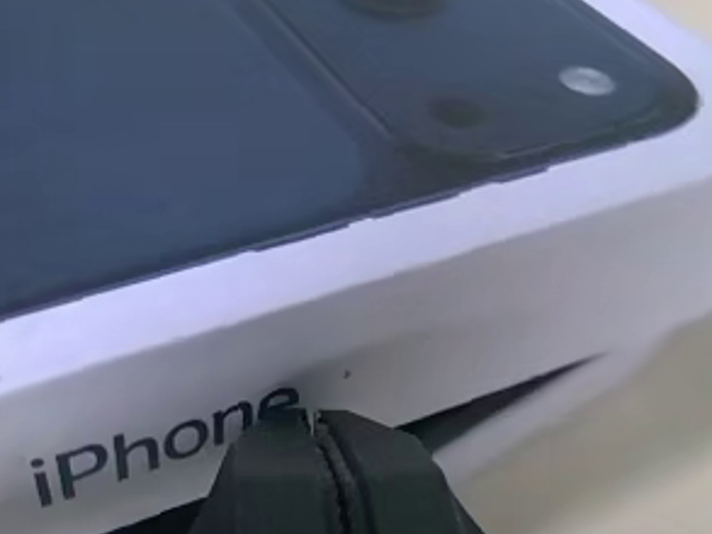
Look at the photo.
From the camera's point of view, is point (509, 348) more than 78 millimetres away?
Answer:
yes
Does point (688, 108) appear deeper in the image than point (8, 197)?
Answer:
yes
Of point (224, 10) and point (341, 234), which sits deeper in the scene?
Answer:
point (224, 10)
Find the depth of point (375, 440). [millimeters]
Answer:
81 millimetres
Please report the distance between the lens and point (356, 523). [millimeters]
Answer:
71 millimetres
Please give distance of point (341, 234) from point (688, 108). [millimeters]
Answer:
53 millimetres
